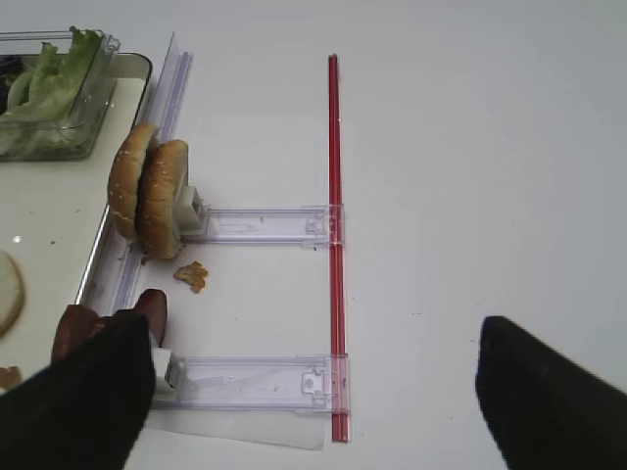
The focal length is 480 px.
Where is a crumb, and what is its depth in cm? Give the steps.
Pixel: (192, 274)
Edge pixels: (181, 266), (205, 284)
Apparent size = sqrt((205 - 181)^2 + (284 - 266)^2) = 30 px
Actual size ≈ 2.5 cm
Depth = focal length * actual size / apparent size = 480 * 2.5 / 30 = 40.0 cm
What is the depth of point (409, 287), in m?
0.37
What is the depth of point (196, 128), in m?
0.47
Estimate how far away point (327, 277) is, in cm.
37.5
